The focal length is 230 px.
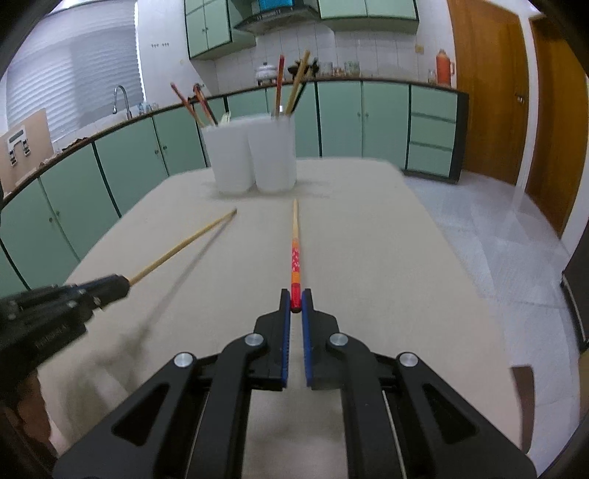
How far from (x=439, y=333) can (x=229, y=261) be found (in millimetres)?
216

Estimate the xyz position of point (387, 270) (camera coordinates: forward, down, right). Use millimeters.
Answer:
(205, 28, 88)

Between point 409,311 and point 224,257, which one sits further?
point 224,257

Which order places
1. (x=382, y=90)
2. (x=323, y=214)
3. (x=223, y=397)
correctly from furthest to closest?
(x=382, y=90), (x=323, y=214), (x=223, y=397)

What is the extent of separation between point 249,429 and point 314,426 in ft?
0.137

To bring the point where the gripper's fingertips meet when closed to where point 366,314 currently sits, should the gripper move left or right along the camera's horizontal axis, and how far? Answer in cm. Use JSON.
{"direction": "right", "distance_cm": 5.6}

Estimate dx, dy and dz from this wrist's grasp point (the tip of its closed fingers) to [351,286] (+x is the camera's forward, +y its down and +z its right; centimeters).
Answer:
(6.7, 0.3, 4.8)

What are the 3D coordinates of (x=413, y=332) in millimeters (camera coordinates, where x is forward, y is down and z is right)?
(149, 71, 92)

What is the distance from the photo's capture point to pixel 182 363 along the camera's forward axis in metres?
0.063

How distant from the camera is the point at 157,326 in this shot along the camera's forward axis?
0.564ft

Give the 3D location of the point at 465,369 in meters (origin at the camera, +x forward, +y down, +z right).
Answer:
(0.112, 0.096, 0.127)

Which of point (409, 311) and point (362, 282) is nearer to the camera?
point (409, 311)

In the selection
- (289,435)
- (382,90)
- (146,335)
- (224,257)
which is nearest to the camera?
(289,435)

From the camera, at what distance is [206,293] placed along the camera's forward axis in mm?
203

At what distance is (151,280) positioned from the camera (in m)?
0.223

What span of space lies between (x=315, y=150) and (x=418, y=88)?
1028mm

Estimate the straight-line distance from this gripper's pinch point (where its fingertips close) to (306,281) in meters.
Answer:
0.078

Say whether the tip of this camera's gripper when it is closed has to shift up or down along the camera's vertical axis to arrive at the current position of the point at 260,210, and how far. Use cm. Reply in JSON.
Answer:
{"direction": "up", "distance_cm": 8.1}

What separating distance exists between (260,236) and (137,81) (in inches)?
91.90

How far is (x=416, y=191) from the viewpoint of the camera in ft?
4.670

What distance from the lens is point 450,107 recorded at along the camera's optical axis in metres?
1.137

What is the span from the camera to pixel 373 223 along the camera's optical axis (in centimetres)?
27.1

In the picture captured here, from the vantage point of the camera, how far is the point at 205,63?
6.342 ft

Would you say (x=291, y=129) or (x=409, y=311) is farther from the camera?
(x=291, y=129)

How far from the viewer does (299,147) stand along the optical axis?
6.213 feet

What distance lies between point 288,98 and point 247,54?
3.609 feet

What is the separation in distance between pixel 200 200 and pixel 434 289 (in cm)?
38.2
